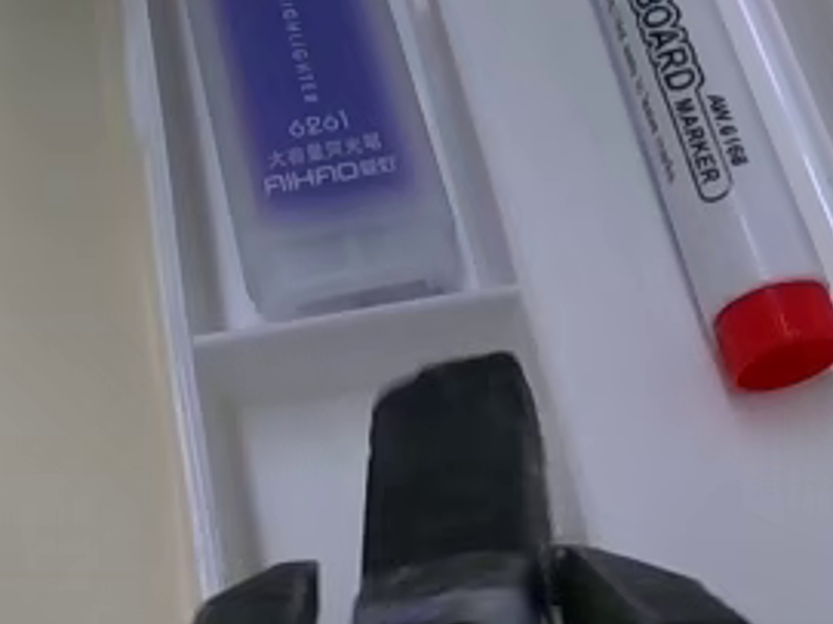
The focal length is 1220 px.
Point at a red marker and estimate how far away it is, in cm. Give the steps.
Position in the image: (754, 268)
Opposite edges: (623, 69), (723, 29)
Span in the image = √((723 − 623)² + (69 − 29)²) = 108 px
Actual span ≈ 1.3 cm
Depth = focal length × actual span ÷ span in the image = 1220 × 1.3 ÷ 108 = 14.7 cm
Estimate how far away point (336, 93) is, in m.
0.143
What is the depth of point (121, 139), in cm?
16.1
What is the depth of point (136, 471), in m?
0.143
